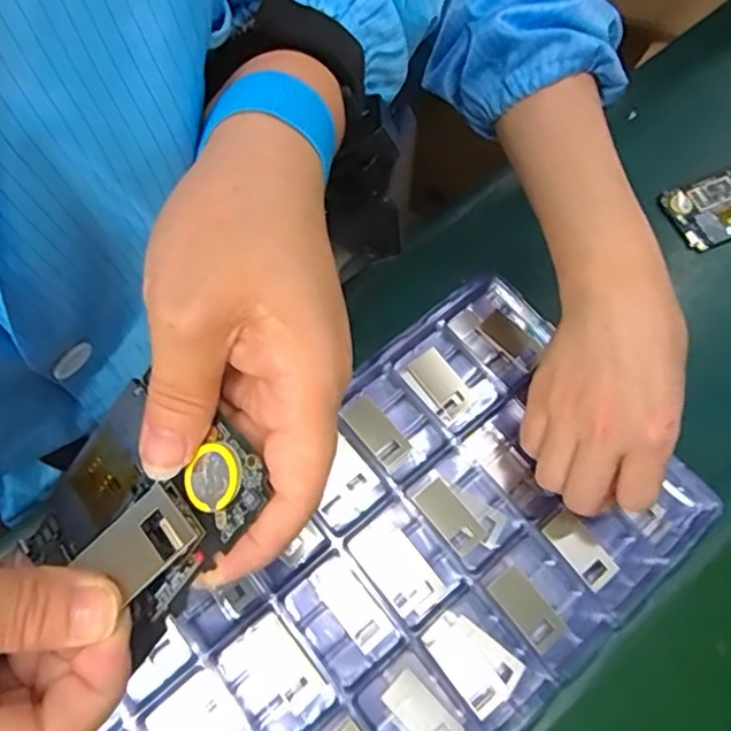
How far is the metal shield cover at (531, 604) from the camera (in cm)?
36.2
